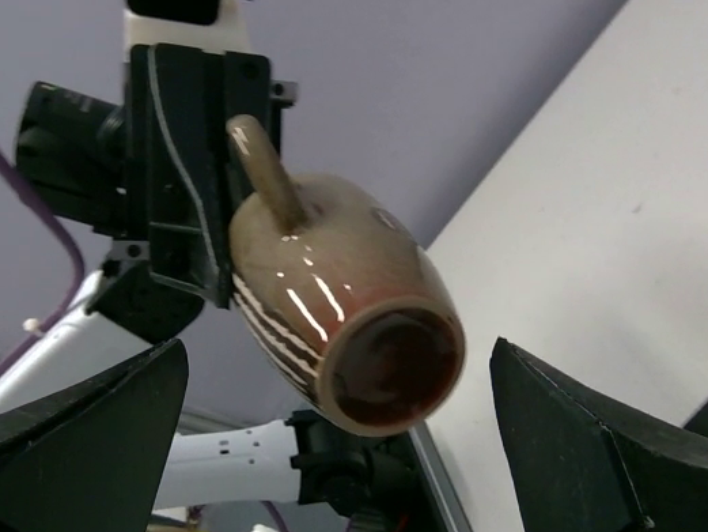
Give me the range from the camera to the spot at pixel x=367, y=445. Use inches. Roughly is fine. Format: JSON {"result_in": 23}
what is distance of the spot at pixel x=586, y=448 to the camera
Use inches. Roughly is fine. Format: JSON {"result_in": 3}
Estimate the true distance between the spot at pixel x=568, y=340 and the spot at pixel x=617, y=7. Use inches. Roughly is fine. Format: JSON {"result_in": 17}
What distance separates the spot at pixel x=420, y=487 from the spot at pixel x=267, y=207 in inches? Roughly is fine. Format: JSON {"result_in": 19}
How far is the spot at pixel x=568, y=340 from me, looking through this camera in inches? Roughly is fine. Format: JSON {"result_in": 19}
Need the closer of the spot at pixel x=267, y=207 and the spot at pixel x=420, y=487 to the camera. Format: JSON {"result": "spot at pixel x=267, y=207"}
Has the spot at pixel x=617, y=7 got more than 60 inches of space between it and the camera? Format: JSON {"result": false}
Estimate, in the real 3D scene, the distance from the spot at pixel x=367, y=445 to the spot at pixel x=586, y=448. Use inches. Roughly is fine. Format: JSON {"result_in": 21}
